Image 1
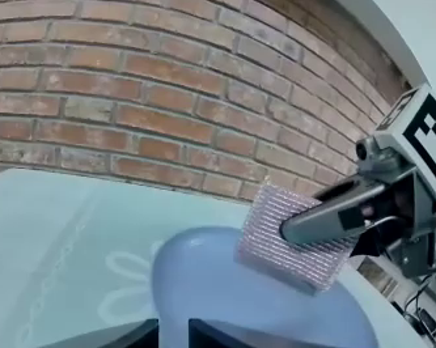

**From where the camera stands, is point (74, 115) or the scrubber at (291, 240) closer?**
scrubber at (291, 240)

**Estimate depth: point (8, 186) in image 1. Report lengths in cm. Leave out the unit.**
24.0

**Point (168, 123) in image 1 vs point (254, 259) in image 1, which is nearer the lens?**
point (254, 259) in image 1

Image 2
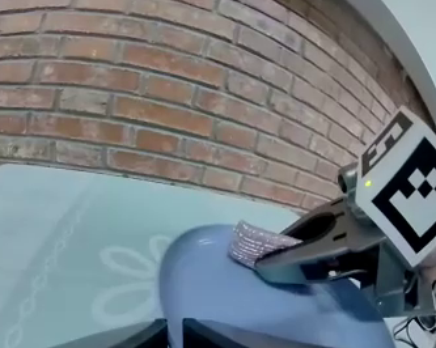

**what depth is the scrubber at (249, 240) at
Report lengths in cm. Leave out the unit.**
19.2

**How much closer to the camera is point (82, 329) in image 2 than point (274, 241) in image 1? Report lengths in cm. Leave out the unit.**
11.0

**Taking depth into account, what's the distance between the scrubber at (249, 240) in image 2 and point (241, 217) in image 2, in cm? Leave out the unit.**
20.0

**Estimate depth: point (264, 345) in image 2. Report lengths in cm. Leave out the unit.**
6.5

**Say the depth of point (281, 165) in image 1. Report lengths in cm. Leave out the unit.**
59.3

